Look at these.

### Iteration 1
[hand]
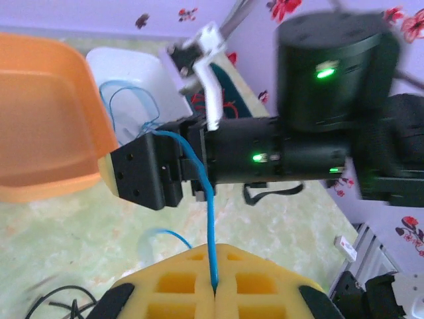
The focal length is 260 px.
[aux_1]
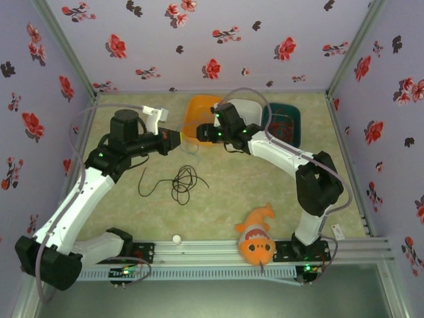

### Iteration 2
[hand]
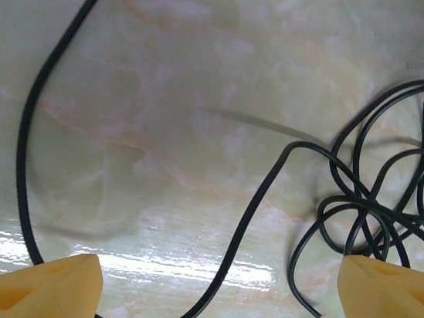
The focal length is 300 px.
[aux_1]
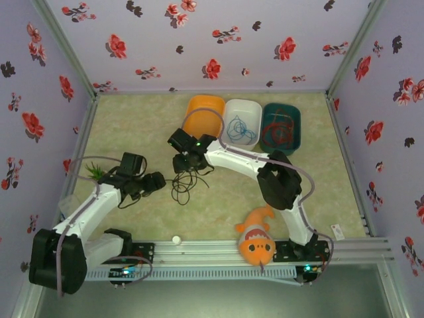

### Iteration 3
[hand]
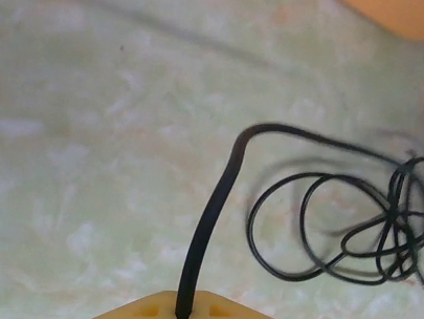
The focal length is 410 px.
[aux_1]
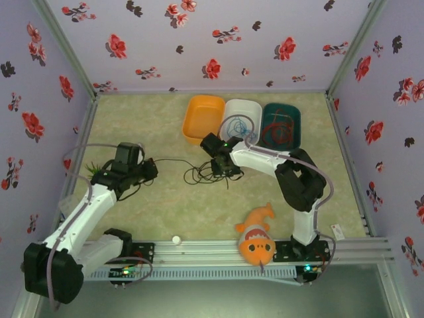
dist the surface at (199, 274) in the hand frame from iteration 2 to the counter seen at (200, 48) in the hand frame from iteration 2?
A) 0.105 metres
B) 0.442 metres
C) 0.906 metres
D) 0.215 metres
A
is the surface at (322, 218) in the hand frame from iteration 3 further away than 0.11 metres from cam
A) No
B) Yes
B
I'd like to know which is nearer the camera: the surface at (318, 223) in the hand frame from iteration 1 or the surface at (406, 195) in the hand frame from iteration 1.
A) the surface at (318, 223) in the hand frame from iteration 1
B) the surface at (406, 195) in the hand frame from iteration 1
B
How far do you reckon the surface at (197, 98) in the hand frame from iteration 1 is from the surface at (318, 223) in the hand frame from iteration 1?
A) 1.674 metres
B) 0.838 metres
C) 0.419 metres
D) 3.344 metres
C
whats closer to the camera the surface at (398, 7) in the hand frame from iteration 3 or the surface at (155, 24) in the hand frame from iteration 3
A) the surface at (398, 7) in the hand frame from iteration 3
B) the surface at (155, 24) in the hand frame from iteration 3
B
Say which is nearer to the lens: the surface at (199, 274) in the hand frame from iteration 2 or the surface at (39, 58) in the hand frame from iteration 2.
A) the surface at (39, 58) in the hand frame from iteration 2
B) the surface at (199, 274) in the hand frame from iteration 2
A
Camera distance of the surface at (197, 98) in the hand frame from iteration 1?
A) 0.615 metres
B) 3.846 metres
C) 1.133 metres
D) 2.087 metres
A
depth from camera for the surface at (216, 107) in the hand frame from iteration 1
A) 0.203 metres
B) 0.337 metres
A
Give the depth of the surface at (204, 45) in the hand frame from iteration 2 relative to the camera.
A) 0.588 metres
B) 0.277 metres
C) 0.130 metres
C
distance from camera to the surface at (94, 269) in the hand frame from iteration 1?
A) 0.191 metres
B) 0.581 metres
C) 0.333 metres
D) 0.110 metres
C
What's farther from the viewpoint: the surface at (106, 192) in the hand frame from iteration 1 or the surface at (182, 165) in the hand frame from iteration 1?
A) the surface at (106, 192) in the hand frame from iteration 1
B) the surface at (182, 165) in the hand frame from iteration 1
A
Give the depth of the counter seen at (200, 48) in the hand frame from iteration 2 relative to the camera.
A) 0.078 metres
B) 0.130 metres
B
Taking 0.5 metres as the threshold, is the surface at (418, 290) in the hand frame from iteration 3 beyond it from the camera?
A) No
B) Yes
A
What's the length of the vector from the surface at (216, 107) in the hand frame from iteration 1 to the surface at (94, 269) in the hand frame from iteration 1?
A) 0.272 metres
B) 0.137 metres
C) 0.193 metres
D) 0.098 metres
A
